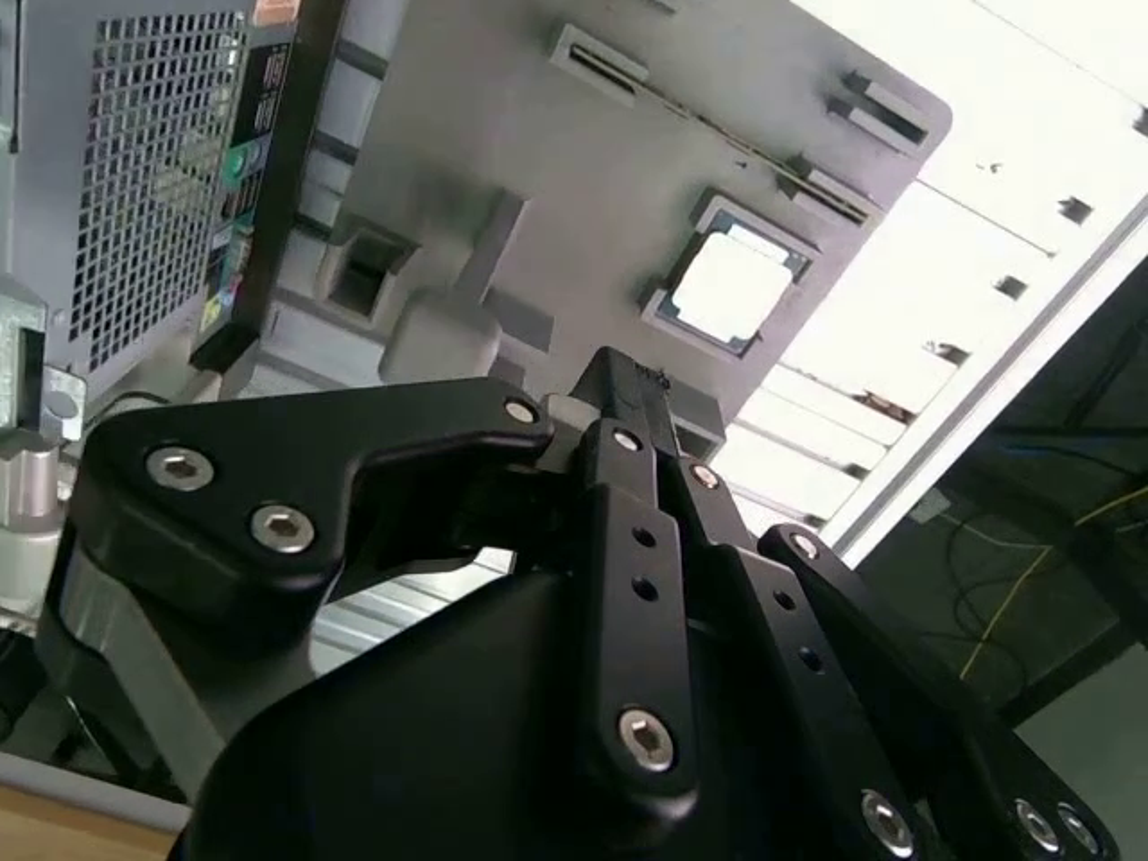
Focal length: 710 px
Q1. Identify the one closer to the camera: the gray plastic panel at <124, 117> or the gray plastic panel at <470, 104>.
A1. The gray plastic panel at <124, 117>

